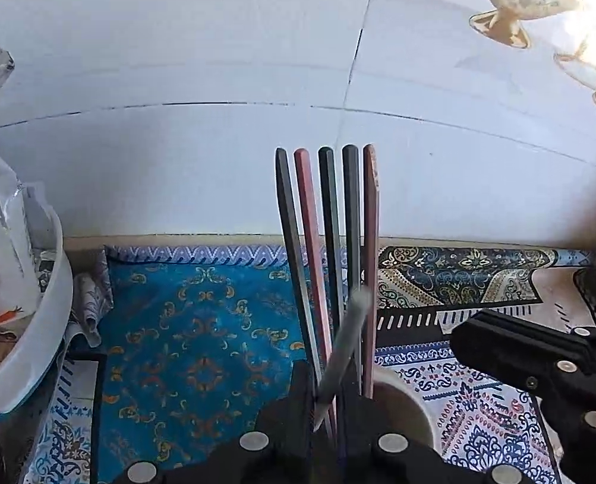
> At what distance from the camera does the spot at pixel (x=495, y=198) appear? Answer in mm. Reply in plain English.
Measured from the camera, the spot at pixel (x=495, y=198) is 317 millimetres away.
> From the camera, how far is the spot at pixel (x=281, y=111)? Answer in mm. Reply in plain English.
The spot at pixel (x=281, y=111) is at a depth of 248 millimetres.
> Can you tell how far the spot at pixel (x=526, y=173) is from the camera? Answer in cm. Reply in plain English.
The range from the camera to the spot at pixel (x=526, y=173) is 29.5 centimetres.
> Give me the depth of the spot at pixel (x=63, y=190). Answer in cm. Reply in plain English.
Along the camera's viewing axis, the spot at pixel (x=63, y=190) is 26.9 centimetres out.
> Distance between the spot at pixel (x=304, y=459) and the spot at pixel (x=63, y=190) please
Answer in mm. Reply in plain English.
Measured point to point, the spot at pixel (x=304, y=459) and the spot at pixel (x=63, y=190) are 302 millimetres apart.
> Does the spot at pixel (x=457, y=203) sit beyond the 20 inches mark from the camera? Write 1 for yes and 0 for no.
0
